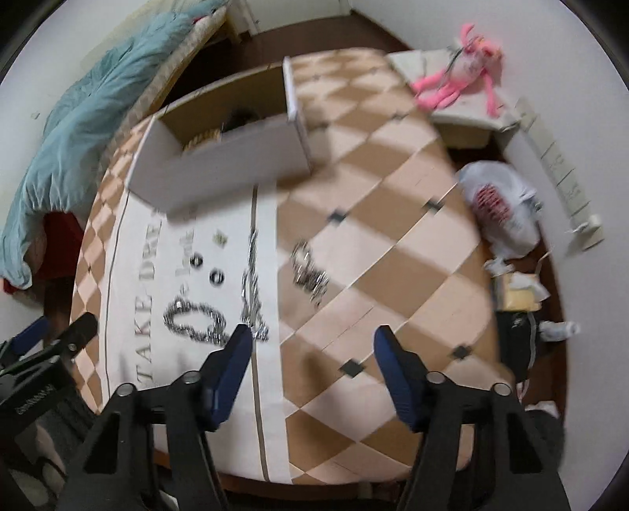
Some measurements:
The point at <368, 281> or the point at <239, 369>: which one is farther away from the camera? the point at <368, 281>
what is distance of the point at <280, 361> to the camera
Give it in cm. 17.5 cm
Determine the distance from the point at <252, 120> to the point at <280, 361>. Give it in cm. 26.3 cm
